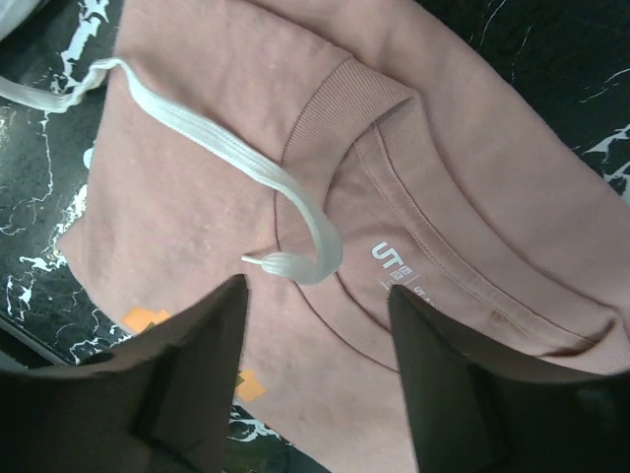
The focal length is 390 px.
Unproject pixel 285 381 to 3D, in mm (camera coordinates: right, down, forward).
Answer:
(-20, 86, 235)

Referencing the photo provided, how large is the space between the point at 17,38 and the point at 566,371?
24.1 cm

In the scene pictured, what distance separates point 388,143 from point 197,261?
11.1 centimetres

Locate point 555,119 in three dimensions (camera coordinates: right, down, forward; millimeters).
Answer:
(91, -47, 147)

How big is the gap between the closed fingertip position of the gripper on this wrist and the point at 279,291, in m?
0.06

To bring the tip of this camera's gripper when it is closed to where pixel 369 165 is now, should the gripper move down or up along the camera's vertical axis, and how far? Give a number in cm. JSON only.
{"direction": "up", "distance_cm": 5.0}

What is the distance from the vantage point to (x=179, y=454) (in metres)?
0.08

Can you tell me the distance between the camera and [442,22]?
0.14m

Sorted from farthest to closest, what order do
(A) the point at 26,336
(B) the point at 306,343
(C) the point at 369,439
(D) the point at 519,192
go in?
(A) the point at 26,336
(C) the point at 369,439
(B) the point at 306,343
(D) the point at 519,192

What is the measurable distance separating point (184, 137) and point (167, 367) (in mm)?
107

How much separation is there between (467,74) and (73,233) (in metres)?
0.21

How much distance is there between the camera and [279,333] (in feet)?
0.72

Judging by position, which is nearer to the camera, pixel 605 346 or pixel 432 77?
pixel 432 77

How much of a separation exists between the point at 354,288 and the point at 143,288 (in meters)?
0.11

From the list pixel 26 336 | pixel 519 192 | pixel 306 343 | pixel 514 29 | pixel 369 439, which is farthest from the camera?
pixel 26 336

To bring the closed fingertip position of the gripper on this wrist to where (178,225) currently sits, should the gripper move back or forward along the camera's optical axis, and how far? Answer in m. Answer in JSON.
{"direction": "forward", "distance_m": 0.027}

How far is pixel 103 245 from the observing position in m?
0.19

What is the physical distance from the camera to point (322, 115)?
14.1 centimetres

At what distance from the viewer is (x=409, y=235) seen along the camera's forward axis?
0.574 feet

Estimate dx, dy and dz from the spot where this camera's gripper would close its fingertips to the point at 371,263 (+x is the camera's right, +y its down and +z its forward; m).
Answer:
(0.027, -0.008, 0.038)

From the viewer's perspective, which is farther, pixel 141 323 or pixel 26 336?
pixel 26 336

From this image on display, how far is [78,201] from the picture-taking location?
0.711 ft

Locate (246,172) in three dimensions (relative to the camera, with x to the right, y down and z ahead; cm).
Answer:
(-2.9, -2.7, 15.5)

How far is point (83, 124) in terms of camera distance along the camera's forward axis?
19.1 cm

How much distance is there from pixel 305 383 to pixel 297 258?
0.09 m

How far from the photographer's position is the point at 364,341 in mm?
209
